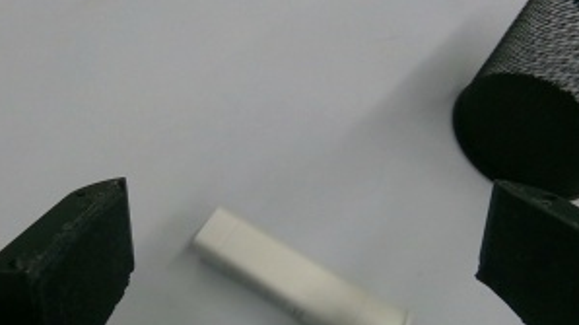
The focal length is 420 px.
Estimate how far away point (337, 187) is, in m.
0.211
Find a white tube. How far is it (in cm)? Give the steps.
Location: (304, 290)
Edges: (287, 308), (316, 262)
Span in the image = √((316 − 287)² + (308 − 262)²) = 54 px
Real span ≈ 2.1 cm
Distance from the camera = focal length × real span ÷ span in the image = 420 × 2.1 ÷ 54 = 16.3 cm
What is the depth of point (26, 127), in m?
0.218
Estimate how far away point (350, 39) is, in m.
0.263
